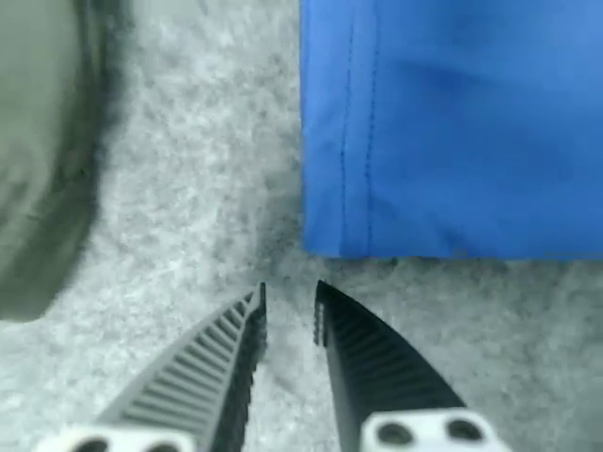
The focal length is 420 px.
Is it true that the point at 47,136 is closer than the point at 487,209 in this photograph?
Yes

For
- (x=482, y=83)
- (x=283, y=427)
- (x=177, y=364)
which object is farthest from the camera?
(x=283, y=427)

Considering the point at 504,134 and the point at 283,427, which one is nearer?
the point at 504,134

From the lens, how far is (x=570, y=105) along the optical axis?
114 mm

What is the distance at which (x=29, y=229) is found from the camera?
10.5 centimetres

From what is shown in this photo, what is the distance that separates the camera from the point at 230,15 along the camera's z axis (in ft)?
0.372

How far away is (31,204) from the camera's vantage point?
0.339ft

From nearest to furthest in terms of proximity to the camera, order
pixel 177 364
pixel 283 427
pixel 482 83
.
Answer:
pixel 177 364, pixel 482 83, pixel 283 427

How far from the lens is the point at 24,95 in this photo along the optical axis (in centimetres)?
9.8

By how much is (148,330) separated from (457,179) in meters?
0.105

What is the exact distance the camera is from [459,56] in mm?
112

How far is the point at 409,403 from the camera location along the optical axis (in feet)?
0.266

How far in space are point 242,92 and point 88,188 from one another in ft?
0.170

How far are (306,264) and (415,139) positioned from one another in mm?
47

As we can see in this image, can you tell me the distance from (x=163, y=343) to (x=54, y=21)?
0.094 metres

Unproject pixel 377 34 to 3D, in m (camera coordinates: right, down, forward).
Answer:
(0.020, -0.050, 0.112)

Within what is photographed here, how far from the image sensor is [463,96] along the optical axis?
11.4cm

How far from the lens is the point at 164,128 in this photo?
0.399 ft

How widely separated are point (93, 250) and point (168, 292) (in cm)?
2.6

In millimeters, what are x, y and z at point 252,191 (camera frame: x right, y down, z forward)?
(-14, -10, 124)

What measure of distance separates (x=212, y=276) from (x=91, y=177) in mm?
46

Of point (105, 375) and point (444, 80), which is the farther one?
point (105, 375)

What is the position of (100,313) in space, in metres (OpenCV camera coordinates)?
(-0.064, 0.027, 0.136)
